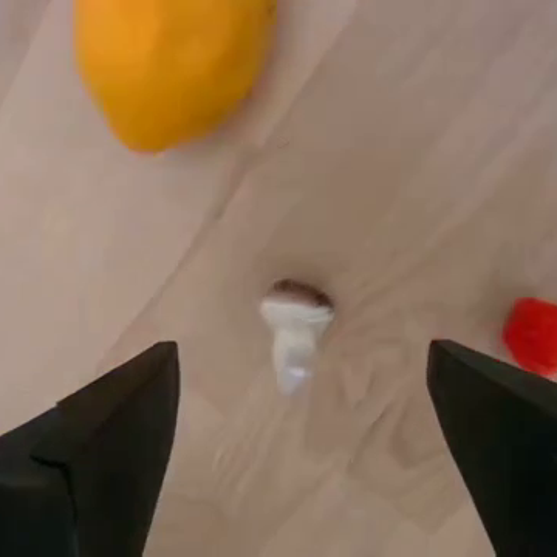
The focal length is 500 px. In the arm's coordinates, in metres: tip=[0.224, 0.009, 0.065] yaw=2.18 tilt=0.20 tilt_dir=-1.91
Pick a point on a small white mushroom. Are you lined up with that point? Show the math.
Small white mushroom: at (296, 334)
Where the gripper would land: (308, 298)
Error right in the picture: about -0.004 m
Error up in the picture: about -0.014 m
Picture right, in the arm's axes = (cos(yaw), sin(yaw)) = (cos(2.18), sin(2.18)) = (-0.572, 0.820)
Picture up, in the arm's axes = (-sin(yaw), cos(yaw)) = (-0.820, -0.572)
Move = error right * picture right + error up * picture up = -0.004 * (-0.572, 0.820) + (-0.014) * (-0.820, -0.572) = (0.014, 0.005) m
New position = tip + move = (0.224, 0.009) + (0.014, 0.005) = (0.238, 0.014) m
Distance to move = sqrt(0.014^2 + 0.005^2) = 0.015 m
Lined up (within 0.02 m)? 0.015 < 0.02, so yes
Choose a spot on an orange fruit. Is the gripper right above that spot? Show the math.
Orange fruit: at (170, 62)
Where the gripper would land: (308, 298)
Error right in the picture: about -0.036 m
Error up in the picture: about 0.071 m
Picture right, in the arm's axes = (cos(yaw), sin(yaw)) = (cos(2.18), sin(2.18)) = (-0.572, 0.820)
Picture up, in the arm's axes = (-sin(yaw), cos(yaw)) = (-0.820, -0.572)
Move = error right * picture right + error up * picture up = -0.036 * (-0.572, 0.820) + 0.071 * (-0.820, -0.572) = (-0.038, -0.070) m
New position = tip + move = (0.224, 0.009) + (-0.038, -0.070) = (0.186, -0.061) m
Distance to move = sqrt((-0.038)^2 + (-0.070)^2) = 0.080 m
Lined up (within 0.02 m)? 0.080 >= 0.02, so no
